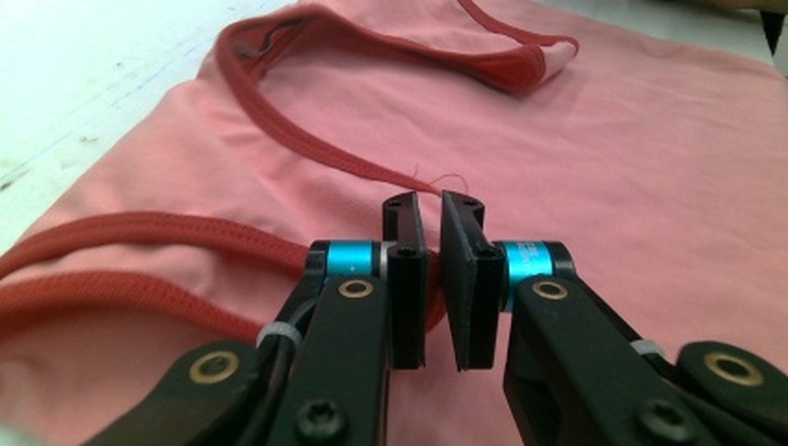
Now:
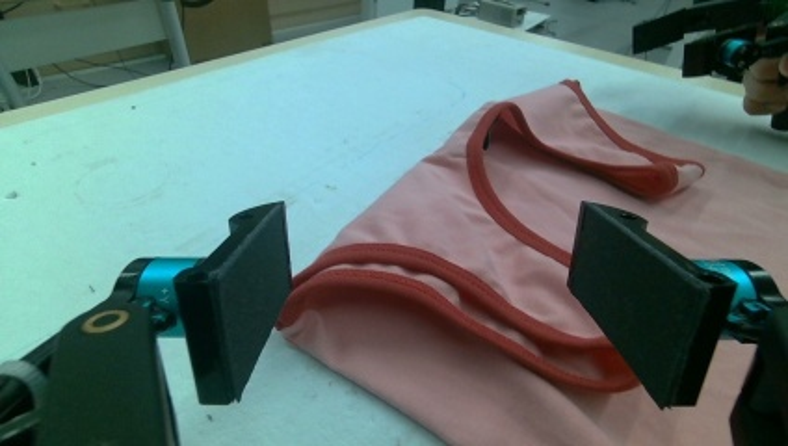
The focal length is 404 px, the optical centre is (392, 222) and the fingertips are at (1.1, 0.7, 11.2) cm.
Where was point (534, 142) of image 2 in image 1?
[367, 37]
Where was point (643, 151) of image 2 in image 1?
[512, 30]
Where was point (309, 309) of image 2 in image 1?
[6, 360]
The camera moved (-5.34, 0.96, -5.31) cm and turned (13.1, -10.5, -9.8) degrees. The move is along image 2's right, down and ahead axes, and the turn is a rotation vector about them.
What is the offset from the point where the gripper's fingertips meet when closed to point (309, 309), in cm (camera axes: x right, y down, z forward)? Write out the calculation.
Match in image 1: (6, 360)
Lens distortion: small
Corrected for the turn = (6, 360) rotated by (-13.1, 10.5, 9.8) degrees = (81, 382)
Parallax in x = 81 - 309 = -228 px
Pixels from centre = 81 - 392 = -311 px
Depth = (focal length * move right - pixels from centre * move ahead) / parallax = (404 * (-5.34) - (-311) * (-5.31)) / (-228) = (-2157.36 - 1651.41) / (-228) = -3808.77 / (-228) = 16.7 cm
Right of the camera = (x - centre x) * depth / focal length = (309 - 392) * 16.7 / 404 = -3.4 cm
Down from the camera = (y - centre y) * depth / focal length = (309 - 222) * 16.7 / 404 = 3.6 cm
Offset = (right, down, depth) - fingertips = (-3.4, 3.6, 16.7) - (1.1, 0.7, 11.2) = (-4.5, 2.9, 5.5) cm
Would the fingertips close on that exact spot? no
